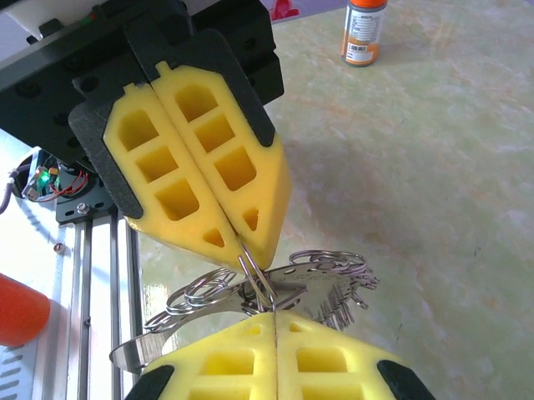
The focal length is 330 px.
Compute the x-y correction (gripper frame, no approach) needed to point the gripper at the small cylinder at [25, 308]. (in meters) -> left: 0.221 m / down: 0.137 m
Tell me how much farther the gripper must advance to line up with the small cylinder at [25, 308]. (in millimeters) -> 152 mm
